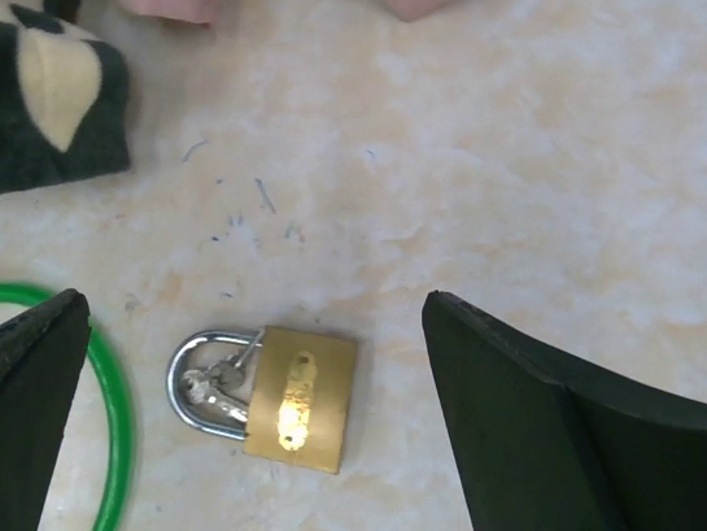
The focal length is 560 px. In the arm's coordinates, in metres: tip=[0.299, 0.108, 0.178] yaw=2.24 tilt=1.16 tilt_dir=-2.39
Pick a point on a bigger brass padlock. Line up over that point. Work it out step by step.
Bigger brass padlock: pixel (288, 423)
Spot straight below the gripper: (317, 344)
Gap right in the picture ~ -0.015 m
Gap up in the picture ~ -0.039 m
Picture right, in the arm's axes = (cos(yaw), sin(yaw)) = (cos(2.24), sin(2.24)) = (-0.620, 0.784)
Picture up, in the arm's axes = (-sin(yaw), cos(yaw)) = (-0.784, -0.620)
Move = gap right * picture right + gap up * picture up = -0.015 * (-0.620, 0.784) + (-0.039) * (-0.784, -0.620) = (0.040, 0.012) m
Goal = tip + move = (0.299, 0.108) + (0.040, 0.012) = (0.339, 0.120) m
Distance to move = sqrt(0.040**2 + 0.012**2) = 0.042 m
Already lined up (within 0.02 m)? 0.042 >= 0.02, so no
